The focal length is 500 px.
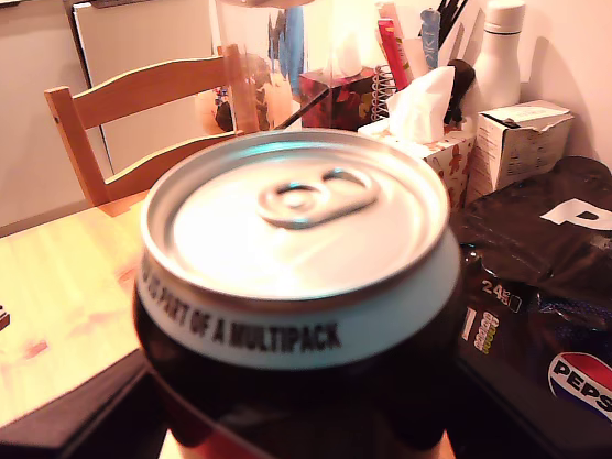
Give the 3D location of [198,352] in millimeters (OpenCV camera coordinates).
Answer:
(-16, 18, 72)

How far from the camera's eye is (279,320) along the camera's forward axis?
2.71 inches

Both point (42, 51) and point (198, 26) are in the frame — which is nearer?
point (42, 51)

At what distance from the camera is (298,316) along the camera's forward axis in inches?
2.71

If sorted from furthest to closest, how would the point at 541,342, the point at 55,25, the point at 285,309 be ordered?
the point at 55,25 → the point at 541,342 → the point at 285,309

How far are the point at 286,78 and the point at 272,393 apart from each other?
0.748 m

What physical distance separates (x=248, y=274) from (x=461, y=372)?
0.059 m

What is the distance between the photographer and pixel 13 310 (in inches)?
22.51

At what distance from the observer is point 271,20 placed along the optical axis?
2.268ft

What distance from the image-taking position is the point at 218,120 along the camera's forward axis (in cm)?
107.7

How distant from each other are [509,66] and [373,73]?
268 millimetres

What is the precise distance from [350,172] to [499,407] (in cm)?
5.2

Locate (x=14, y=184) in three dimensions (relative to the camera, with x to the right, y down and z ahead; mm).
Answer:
(-1078, -167, 1840)

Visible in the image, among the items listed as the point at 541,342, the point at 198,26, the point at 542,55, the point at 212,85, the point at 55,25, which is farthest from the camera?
the point at 198,26

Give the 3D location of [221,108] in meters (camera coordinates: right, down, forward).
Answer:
(-0.179, -0.257, 1.060)

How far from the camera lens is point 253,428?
74 mm

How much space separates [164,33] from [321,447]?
196.1 centimetres

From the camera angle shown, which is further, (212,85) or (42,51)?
(42,51)

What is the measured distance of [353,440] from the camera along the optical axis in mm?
77

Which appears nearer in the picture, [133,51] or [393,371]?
[393,371]

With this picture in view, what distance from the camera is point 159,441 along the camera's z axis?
11.2cm

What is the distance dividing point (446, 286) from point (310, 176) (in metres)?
0.032

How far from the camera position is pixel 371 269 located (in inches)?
2.88
